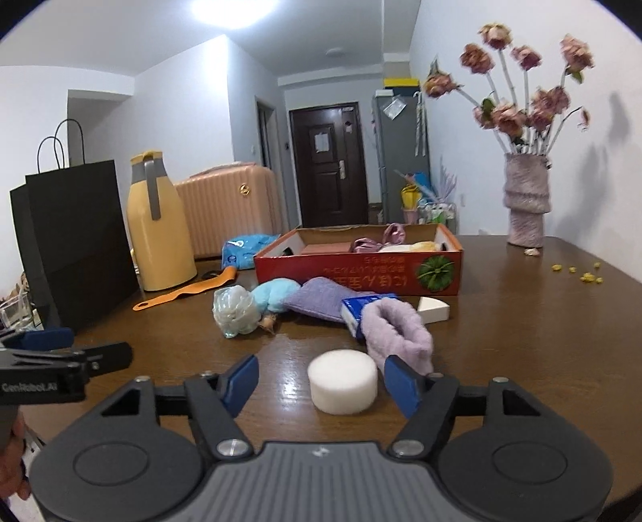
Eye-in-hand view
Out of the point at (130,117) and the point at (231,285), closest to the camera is the point at (231,285).
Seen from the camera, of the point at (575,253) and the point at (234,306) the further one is the point at (575,253).
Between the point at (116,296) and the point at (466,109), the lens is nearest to the point at (116,296).
